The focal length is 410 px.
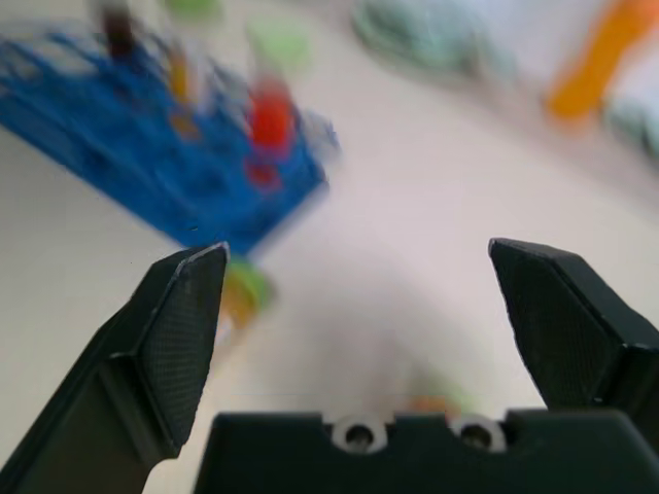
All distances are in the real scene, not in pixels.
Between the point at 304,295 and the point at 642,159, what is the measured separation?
0.479 meters

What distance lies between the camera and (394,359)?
248mm

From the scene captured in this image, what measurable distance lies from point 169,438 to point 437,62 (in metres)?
0.554

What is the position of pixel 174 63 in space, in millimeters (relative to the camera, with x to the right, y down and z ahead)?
(-98, -119, 263)

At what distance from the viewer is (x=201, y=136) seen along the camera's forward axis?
28.6 cm

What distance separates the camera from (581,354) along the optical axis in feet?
0.225

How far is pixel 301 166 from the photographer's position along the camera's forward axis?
0.978 ft

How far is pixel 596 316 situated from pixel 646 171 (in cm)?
55.3

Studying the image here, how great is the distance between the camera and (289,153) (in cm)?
29.2

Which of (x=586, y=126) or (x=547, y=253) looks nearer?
(x=547, y=253)

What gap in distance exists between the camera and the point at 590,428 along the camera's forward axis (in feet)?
0.158

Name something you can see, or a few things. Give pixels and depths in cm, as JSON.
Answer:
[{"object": "rack", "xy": [196, 170], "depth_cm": 26.5}]

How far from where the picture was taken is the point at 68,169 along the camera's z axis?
288 millimetres

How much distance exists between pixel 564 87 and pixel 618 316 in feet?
1.885

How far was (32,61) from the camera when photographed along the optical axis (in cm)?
30.0

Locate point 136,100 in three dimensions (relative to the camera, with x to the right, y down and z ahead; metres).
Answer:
(-0.138, -0.107, 0.296)

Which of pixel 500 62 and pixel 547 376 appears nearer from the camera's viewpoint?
pixel 547 376
